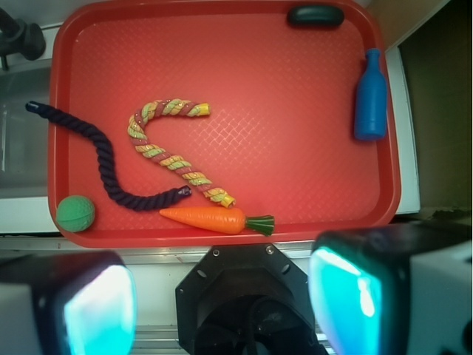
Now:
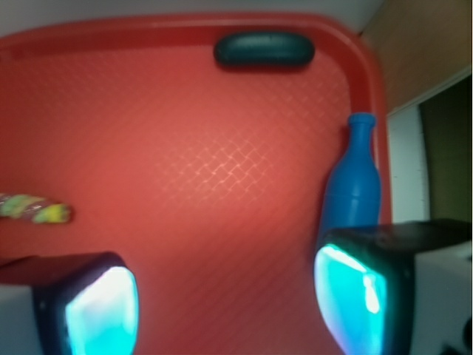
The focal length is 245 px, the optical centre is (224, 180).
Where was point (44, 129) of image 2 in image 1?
[181, 61]
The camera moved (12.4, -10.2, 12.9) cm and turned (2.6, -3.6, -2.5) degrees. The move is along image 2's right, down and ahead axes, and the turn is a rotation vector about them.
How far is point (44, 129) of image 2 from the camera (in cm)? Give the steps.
In image 1: (181, 61)
Lens distortion: too large to triangulate
Estimated depth ≈ 20.0 cm
